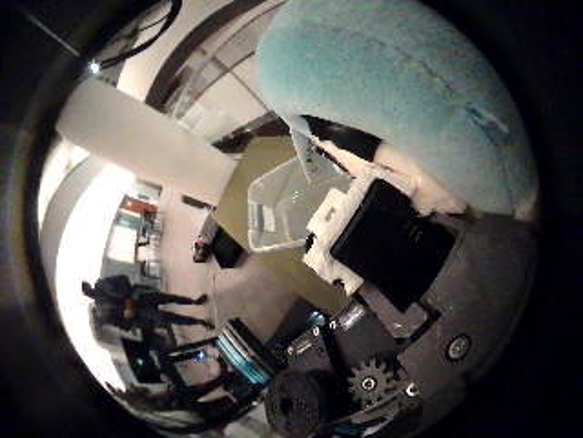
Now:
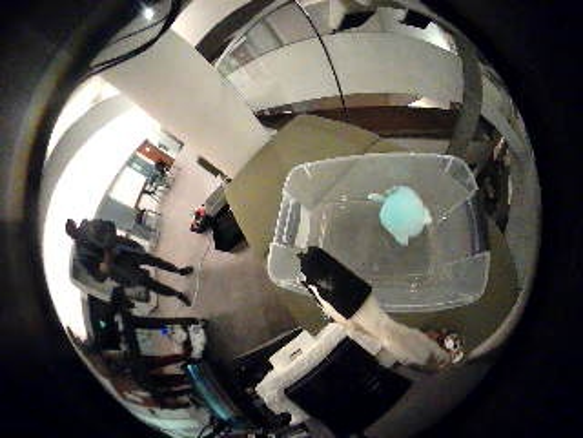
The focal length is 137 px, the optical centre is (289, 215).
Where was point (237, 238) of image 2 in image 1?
[236, 252]
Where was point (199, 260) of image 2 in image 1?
[210, 286]
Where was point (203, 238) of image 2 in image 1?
[207, 266]
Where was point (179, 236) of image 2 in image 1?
[185, 273]
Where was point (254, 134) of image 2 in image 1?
[221, 161]
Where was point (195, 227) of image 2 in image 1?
[198, 257]
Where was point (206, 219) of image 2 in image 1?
[206, 247]
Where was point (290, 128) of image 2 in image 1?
[249, 149]
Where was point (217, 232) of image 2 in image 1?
[219, 255]
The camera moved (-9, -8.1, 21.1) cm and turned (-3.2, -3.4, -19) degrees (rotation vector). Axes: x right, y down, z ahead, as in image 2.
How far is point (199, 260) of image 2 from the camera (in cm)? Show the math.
In image 1: (210, 286)
Lens distortion: too large to triangulate
Depth by eye: about 149.1 cm
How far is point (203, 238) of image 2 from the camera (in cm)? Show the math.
In image 1: (207, 266)
Lens distortion: too large to triangulate
Depth by eye: about 161.7 cm
